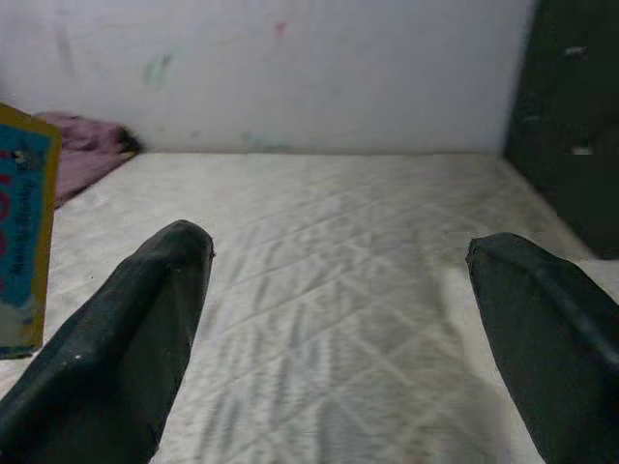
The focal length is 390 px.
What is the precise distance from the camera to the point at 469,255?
108mm

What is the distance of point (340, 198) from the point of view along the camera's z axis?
1037 millimetres

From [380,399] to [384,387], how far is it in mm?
21

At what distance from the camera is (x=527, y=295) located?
0.247 ft

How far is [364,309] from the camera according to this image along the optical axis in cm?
67.8

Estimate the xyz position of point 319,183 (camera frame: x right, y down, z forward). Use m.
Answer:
(0.025, -0.131, 1.127)

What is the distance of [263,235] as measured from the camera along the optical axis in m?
0.894

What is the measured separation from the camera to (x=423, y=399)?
52.8 cm

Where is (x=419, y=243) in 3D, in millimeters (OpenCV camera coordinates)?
(233, 31, 848)

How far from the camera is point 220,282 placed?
75.2 cm

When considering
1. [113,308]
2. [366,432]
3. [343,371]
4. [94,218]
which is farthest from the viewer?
[94,218]

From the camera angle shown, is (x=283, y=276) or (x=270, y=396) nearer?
(x=270, y=396)

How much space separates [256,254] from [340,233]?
0.644ft

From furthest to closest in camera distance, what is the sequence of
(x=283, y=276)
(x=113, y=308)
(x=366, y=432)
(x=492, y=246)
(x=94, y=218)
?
(x=94, y=218)
(x=283, y=276)
(x=366, y=432)
(x=492, y=246)
(x=113, y=308)

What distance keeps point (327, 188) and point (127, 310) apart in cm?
103.5

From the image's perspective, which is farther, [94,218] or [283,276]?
[94,218]

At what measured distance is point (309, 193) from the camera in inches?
42.00

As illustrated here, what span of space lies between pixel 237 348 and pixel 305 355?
107mm

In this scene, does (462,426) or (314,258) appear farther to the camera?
(314,258)

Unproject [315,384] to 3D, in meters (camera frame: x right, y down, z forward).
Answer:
(0.007, 0.218, 0.553)

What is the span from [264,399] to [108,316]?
522 millimetres

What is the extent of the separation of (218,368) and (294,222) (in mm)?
431

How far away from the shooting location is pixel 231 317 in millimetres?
671
